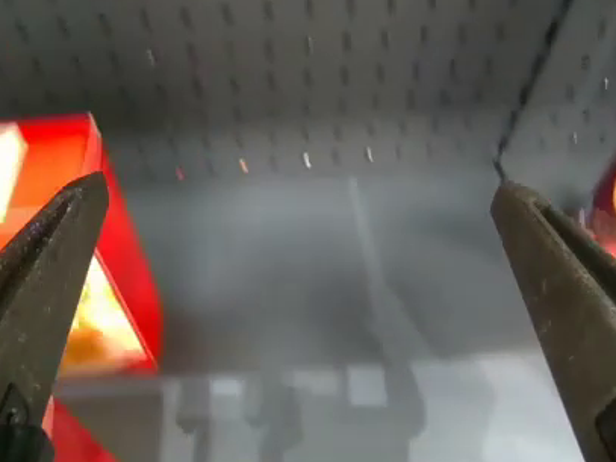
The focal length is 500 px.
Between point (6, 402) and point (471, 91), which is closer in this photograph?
point (6, 402)

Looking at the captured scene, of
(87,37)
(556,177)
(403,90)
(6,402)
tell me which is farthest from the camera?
(556,177)

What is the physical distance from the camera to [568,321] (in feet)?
0.32

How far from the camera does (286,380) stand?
307mm

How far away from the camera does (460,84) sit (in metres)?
0.36

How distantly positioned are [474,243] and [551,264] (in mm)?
278

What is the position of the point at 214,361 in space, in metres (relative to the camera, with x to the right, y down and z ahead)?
(-0.060, 0.082, 0.311)

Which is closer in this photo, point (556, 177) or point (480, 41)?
point (480, 41)

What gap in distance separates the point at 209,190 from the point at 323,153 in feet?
0.31

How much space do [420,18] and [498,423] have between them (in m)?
0.25

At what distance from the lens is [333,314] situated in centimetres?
33.4

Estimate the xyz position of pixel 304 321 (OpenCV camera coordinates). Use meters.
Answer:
(-0.003, 0.060, 0.330)

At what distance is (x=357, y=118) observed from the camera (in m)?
0.37

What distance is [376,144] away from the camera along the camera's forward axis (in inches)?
15.34

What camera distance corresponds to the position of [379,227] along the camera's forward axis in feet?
1.24

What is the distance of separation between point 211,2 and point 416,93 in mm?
158

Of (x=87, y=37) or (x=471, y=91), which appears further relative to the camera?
(x=471, y=91)

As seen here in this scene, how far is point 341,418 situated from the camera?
0.30 metres

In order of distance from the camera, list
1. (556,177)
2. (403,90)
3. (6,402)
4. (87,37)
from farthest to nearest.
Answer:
(556,177), (403,90), (87,37), (6,402)

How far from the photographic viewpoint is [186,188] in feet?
1.26

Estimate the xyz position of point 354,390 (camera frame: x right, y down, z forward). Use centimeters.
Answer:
(2.8, 9.7, 30.6)

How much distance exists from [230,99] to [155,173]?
0.09 m

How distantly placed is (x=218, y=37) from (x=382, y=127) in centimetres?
14.1
